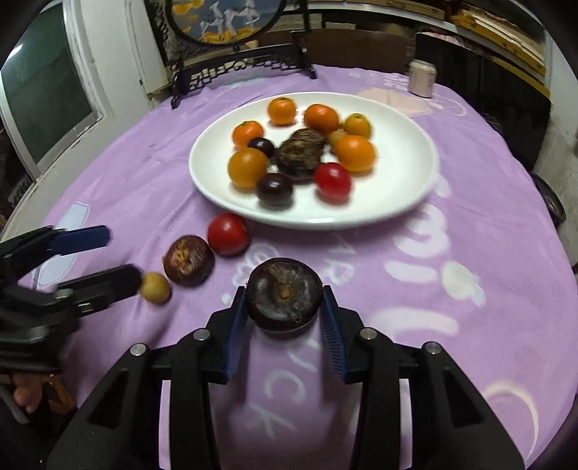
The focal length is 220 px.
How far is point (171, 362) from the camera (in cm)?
6.5
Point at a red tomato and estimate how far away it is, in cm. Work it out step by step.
Position in the image: (228, 234)
Opposite edges: (219, 215), (237, 255)
Size in pixels = √((237 - 219)² + (255 - 215)²) = 44 px
Real size ≈ 3.2 cm
Distance = focal length · real size / size in pixels = 220 · 3.2 / 44 = 16.0 cm
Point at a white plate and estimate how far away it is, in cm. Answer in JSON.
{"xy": [404, 202], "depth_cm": 13.5}
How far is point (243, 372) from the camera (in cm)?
11.4
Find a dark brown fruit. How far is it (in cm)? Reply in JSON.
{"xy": [188, 260], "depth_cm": 14.4}
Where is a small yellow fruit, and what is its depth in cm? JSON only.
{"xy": [155, 287], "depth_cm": 13.5}
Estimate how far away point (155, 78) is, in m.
1.028
